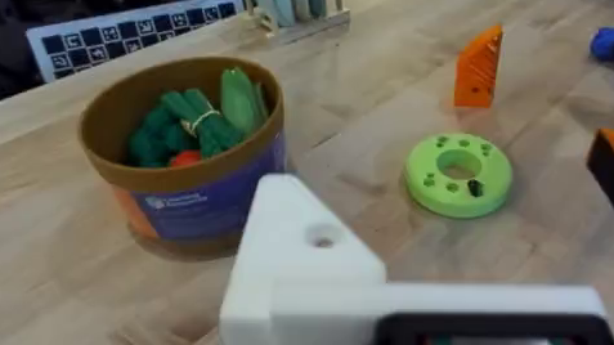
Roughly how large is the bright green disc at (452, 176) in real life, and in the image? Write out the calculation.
Physical size ~ 8.7 cm
Opposite edges: (406, 176), (511, 176)
Size in pixels = 511 - 406 = 105 px
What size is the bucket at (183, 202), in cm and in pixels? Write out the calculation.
Physical size ~ 15.4 cm
Opposite edges: (177, 60), (190, 253)
Size in pixels = sqrt((190 - 177)**2 + (253 - 60)**2) = 193 px
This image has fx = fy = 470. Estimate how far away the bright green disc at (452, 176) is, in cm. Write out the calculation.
Depth = focal length * physical size / size in pixels = 470 * 8.7 / 105 = 38.9 cm
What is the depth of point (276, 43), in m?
0.61
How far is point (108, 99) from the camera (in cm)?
35.6
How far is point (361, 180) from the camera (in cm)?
41.1
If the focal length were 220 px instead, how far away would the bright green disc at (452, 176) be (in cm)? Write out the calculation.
Depth = focal length * physical size / size in pixels = 220 * 8.7 / 105 = 18.2 cm
